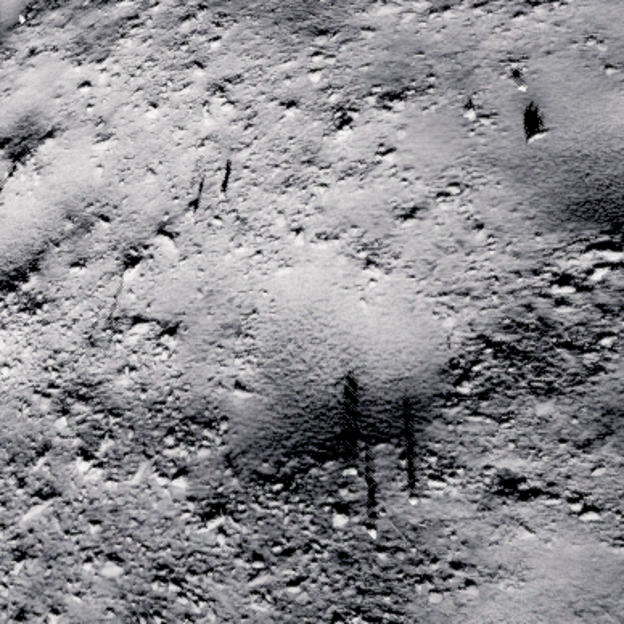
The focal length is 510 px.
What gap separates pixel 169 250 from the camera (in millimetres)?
2738

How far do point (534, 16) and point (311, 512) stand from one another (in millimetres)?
2627

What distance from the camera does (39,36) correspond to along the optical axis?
3.72 metres

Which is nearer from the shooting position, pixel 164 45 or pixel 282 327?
pixel 282 327

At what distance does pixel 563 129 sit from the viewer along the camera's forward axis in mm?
2522

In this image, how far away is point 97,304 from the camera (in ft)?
8.96

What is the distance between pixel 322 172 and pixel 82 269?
1.44 m

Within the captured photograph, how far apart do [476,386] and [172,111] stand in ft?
7.56

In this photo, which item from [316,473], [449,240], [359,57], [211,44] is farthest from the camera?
[211,44]

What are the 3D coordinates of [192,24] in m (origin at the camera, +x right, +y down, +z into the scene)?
(-0.77, -1.77, 3.31)

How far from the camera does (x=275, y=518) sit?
2021 mm

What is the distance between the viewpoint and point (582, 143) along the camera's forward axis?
8.11 feet

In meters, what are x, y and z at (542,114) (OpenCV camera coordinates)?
(1.00, -0.86, 2.57)

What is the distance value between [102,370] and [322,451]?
1.26 m

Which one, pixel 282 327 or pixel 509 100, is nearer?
pixel 282 327

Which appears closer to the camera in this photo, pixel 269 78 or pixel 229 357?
pixel 229 357

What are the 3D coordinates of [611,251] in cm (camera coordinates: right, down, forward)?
(112, -21, 221)

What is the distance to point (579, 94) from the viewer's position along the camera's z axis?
2607mm

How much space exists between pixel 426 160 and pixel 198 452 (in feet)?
5.58

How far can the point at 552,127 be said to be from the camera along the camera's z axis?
8.32 ft

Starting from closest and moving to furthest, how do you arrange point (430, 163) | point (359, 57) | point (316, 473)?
point (316, 473) → point (430, 163) → point (359, 57)

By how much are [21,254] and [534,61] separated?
2.95 meters

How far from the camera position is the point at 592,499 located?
6.07ft
